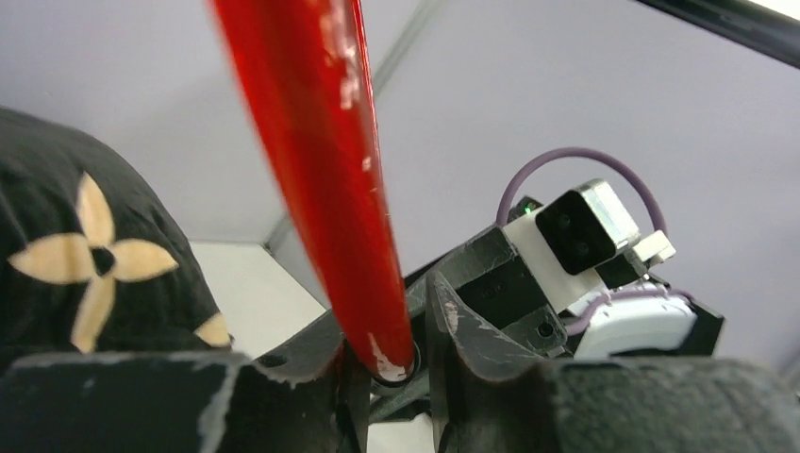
What is the remaining forward travel for the fingers to reach the pillow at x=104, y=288?
=> 127 mm
which way to nudge the arm for the pillow, left or right
=> Left
